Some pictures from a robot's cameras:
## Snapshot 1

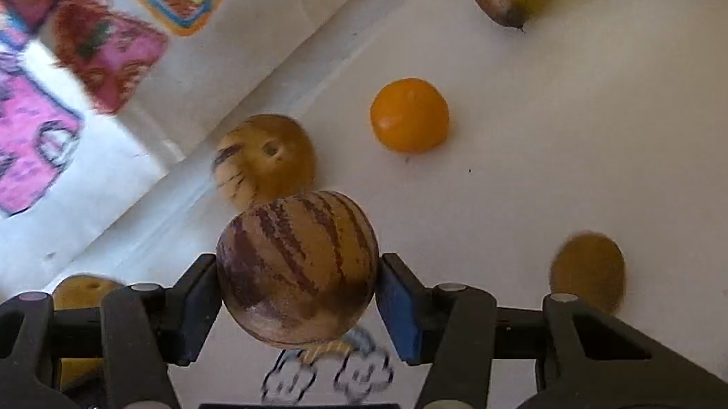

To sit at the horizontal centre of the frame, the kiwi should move left.
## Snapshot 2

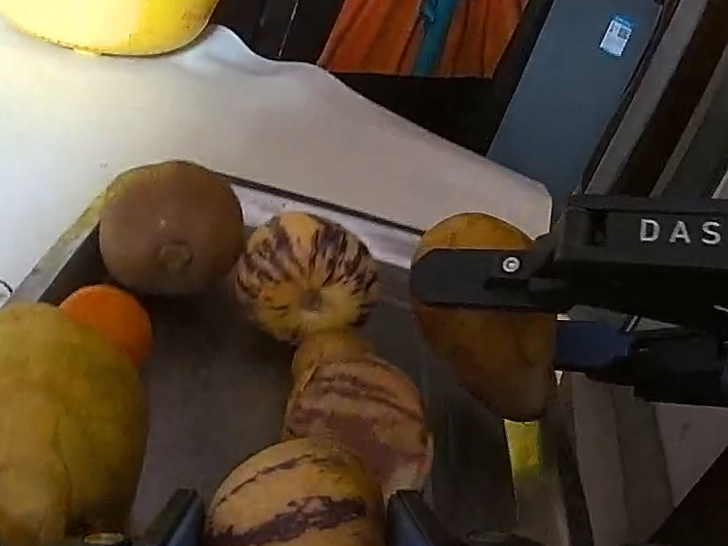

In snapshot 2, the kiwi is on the left.
